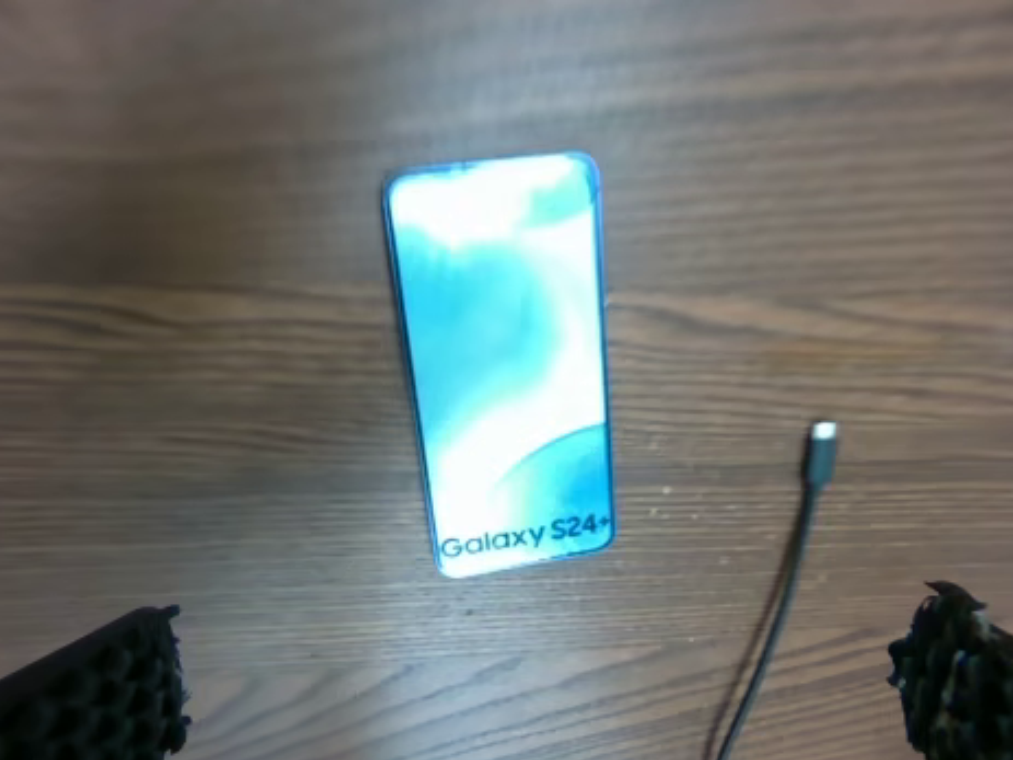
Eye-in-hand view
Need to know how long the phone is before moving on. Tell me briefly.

In real life, the phone is about 15.9 centimeters long.

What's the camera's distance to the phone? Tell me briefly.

The phone lies at roughly 25.4 centimeters from the camera.

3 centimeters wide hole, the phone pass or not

no

